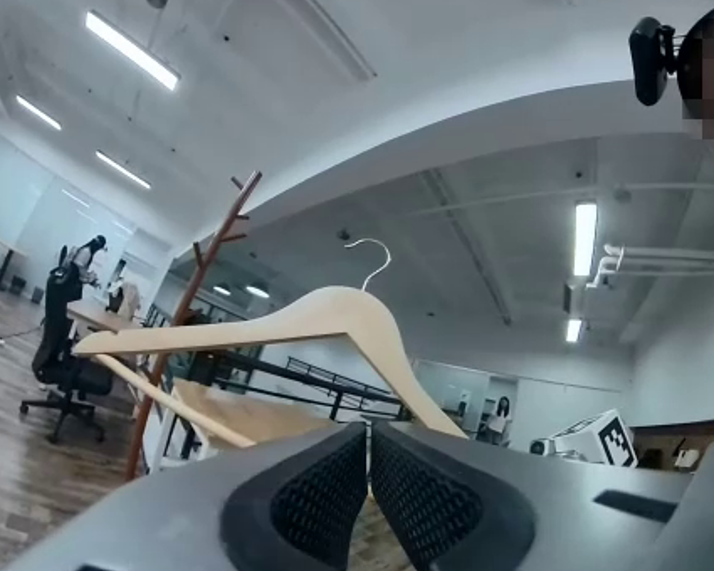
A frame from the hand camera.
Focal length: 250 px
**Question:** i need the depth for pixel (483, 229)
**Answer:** About 3.03 m.

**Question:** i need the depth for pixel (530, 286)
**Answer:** About 3.68 m.

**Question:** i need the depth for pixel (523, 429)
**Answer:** About 4.15 m.

